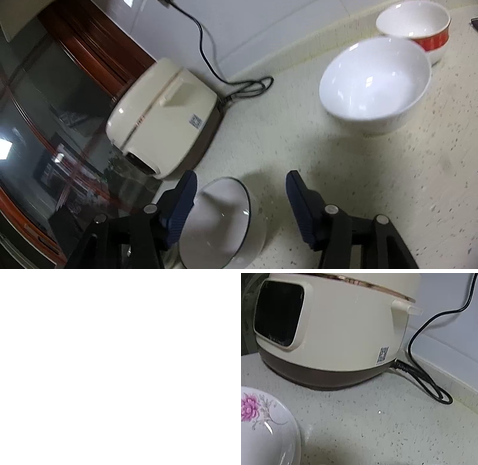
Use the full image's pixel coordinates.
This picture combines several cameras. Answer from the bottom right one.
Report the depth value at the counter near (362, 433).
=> about 21.0 centimeters
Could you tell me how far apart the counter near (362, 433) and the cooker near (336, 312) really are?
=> about 13.9 centimeters
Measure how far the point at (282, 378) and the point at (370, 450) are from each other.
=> about 16.3 centimeters
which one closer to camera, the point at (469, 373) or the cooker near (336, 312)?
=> the cooker near (336, 312)
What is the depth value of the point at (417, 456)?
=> about 19.6 centimeters
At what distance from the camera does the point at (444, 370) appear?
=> about 39.4 centimeters
